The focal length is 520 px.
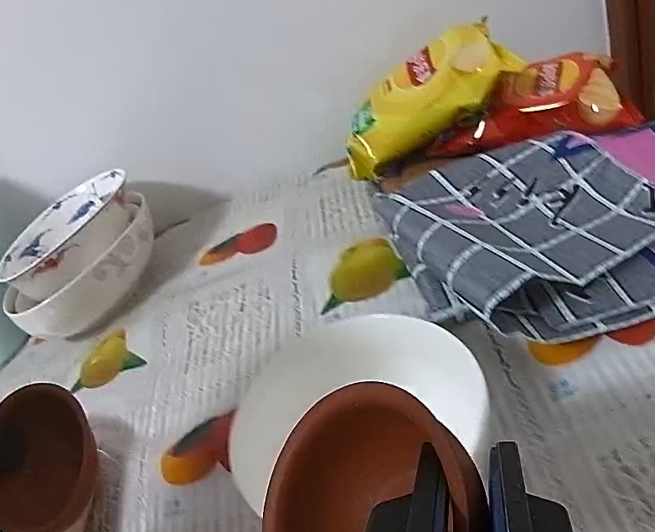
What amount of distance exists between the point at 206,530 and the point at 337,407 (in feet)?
0.64

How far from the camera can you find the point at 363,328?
26.6 centimetres

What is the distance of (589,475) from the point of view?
0.679ft

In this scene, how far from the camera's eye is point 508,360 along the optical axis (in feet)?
0.92

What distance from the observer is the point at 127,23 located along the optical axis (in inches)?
19.89

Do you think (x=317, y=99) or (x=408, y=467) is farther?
(x=317, y=99)

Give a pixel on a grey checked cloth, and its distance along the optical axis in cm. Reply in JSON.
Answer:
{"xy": [591, 233], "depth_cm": 29.6}

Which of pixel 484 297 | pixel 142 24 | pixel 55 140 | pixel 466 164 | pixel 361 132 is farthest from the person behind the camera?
pixel 55 140

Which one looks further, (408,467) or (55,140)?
(55,140)

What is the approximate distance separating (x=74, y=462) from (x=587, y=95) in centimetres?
44.6

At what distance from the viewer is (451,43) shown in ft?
1.44

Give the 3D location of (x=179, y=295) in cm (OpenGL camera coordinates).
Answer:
(-13.8, -2.4, -46.6)

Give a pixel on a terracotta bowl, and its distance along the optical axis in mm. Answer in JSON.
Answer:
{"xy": [358, 468], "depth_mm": 122}

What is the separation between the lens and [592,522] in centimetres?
18.9

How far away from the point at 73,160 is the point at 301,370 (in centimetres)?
47.3

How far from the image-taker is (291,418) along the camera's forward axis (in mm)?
257

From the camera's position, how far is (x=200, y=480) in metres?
0.30

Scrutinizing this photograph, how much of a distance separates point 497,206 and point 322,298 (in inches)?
5.74

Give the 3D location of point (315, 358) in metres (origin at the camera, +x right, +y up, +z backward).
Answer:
(-0.007, -0.048, -0.268)
